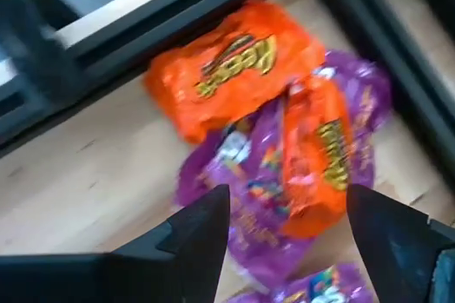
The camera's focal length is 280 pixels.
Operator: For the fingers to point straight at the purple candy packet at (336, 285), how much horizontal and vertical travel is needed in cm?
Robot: right: 2.5 / down: 6.3
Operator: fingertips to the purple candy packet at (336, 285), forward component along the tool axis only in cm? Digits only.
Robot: 1.7
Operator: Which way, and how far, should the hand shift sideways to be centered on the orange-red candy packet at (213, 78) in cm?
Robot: left: 3.9
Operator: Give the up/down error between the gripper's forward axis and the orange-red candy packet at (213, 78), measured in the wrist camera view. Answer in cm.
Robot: up: 3.9
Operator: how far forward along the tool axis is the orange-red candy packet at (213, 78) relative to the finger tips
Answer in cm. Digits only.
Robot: 5.3
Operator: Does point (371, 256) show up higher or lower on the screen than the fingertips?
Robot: lower
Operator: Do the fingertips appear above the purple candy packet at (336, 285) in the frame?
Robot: yes
